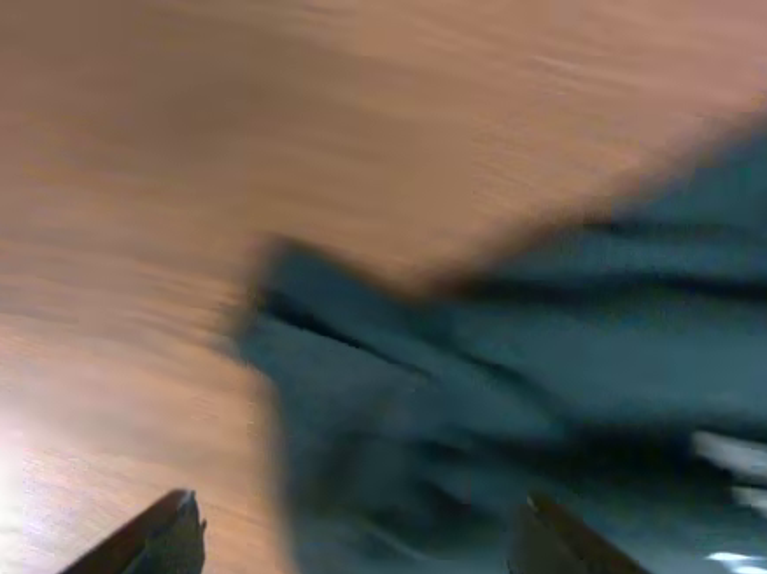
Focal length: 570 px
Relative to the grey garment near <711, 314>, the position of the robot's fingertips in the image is lower.
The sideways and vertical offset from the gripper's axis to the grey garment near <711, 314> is 163 mm right and 37 mm down.
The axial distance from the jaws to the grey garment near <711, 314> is 164 mm.
